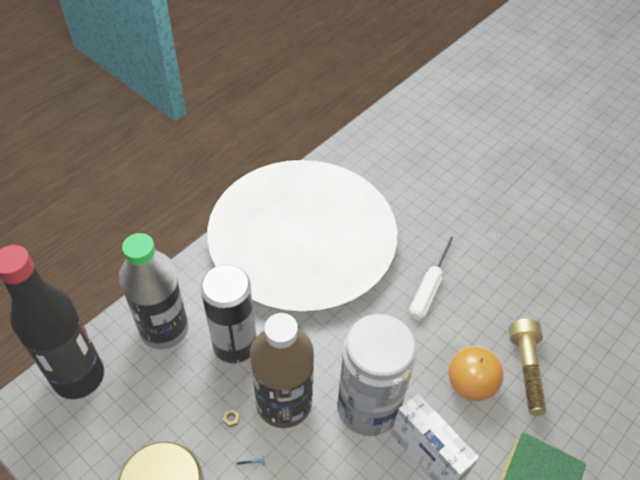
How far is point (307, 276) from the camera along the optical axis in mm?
868

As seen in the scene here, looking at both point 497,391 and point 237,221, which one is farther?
point 237,221

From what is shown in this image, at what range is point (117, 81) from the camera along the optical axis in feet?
6.600

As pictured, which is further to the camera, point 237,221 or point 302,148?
point 302,148

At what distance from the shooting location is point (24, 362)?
57.38 inches

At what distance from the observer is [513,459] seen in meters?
0.705

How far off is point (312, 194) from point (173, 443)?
0.395 meters

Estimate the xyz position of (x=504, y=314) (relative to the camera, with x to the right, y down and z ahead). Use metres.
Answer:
(0.230, 0.093, 0.846)

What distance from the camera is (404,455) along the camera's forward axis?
736 mm

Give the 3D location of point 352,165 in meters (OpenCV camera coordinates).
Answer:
(0.048, -0.109, 0.993)

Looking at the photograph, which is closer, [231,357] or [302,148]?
[231,357]

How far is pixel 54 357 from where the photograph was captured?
2.248 ft

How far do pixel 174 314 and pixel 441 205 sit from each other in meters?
0.405

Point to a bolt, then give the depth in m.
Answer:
[530, 362], 0.775 m

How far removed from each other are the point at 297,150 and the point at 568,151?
3.120 ft

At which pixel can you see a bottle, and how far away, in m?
[50, 328], 0.653 m

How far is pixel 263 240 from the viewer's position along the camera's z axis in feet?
2.956

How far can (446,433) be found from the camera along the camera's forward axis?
0.674 m

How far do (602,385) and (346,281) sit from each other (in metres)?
0.325
